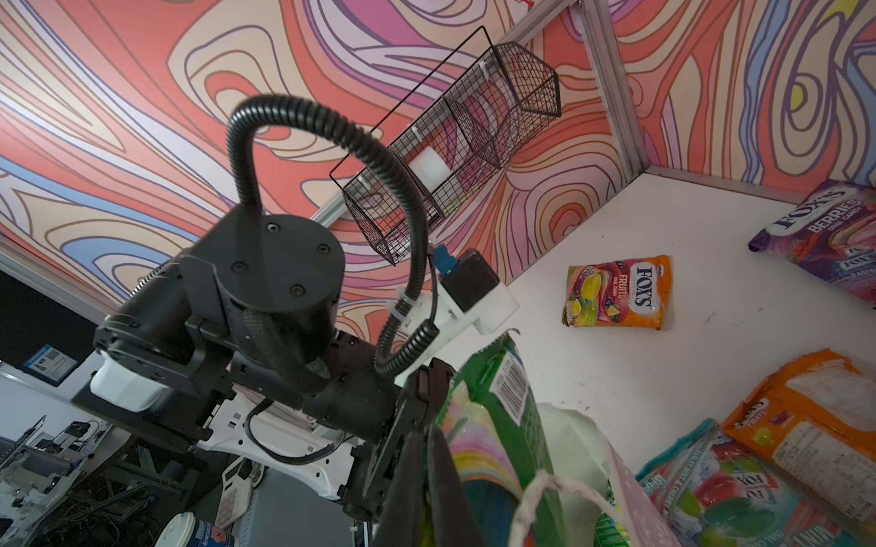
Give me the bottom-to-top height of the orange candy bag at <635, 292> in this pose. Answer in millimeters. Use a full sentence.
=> As it sits, the orange candy bag at <635, 292> is 34 millimeters tall.
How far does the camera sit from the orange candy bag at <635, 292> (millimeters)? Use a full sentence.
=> From where the picture was taken, the orange candy bag at <635, 292> is about 481 millimeters away.
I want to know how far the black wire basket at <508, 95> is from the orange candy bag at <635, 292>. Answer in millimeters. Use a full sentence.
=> The vector from the black wire basket at <508, 95> to the orange candy bag at <635, 292> has a length of 396 millimeters.
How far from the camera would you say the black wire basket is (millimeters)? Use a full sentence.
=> The camera is separated from the black wire basket by 576 millimeters.
